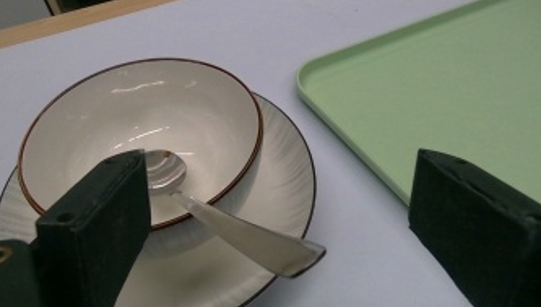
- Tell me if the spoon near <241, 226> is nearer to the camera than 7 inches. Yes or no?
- Yes.
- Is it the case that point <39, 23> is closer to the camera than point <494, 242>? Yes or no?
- No.
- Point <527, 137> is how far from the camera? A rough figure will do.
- Approx. 10 inches.
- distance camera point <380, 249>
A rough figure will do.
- Approx. 8 inches.
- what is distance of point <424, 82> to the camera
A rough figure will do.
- Approx. 12 inches.
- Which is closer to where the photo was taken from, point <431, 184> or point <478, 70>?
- Point <431, 184>.
